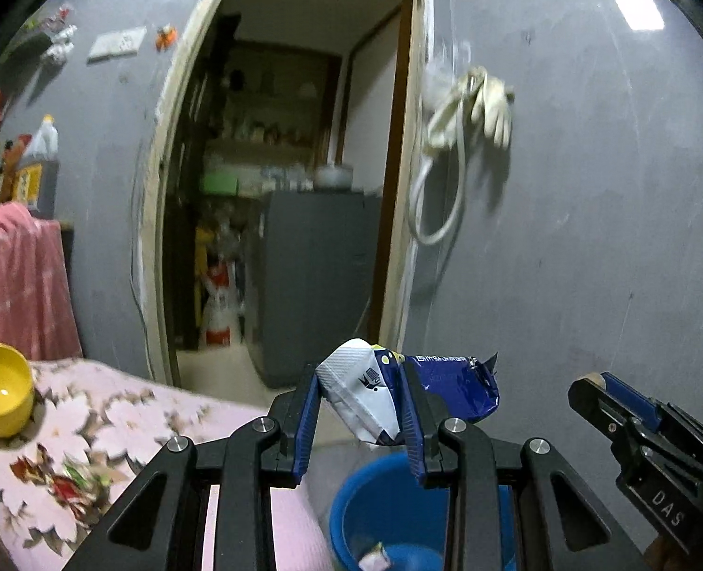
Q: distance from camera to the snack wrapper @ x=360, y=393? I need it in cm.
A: The depth is 10.8 cm.
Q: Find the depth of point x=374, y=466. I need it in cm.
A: Roughly 36.3 cm from the viewpoint.
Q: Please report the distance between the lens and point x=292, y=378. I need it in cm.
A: Somewhere near 122.6 cm.
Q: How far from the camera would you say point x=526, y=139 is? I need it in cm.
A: Approximately 55.8 cm.
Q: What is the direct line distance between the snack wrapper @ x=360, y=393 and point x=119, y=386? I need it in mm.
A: Approximately 380 mm.
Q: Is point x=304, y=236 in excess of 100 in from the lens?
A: No
